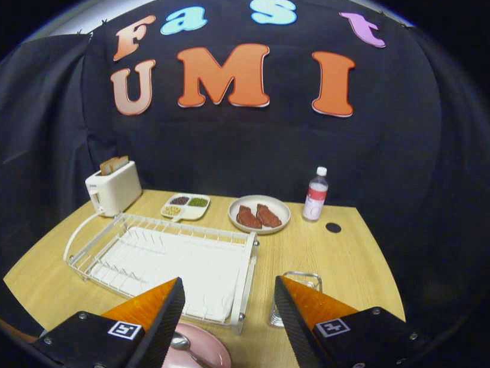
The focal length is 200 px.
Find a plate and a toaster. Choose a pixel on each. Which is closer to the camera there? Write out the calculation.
Plate: at (249, 200), depth ≈ 68.4 cm
Toaster: at (114, 189), depth ≈ 57.5 cm
Compare the depths: 57.5 < 68.4
Answer: toaster
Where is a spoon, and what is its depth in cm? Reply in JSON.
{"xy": [180, 342], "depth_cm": 24.1}
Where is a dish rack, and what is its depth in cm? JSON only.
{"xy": [146, 251], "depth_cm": 45.9}
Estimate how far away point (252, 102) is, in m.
0.590
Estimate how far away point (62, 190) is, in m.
0.815
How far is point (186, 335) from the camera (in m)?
0.260
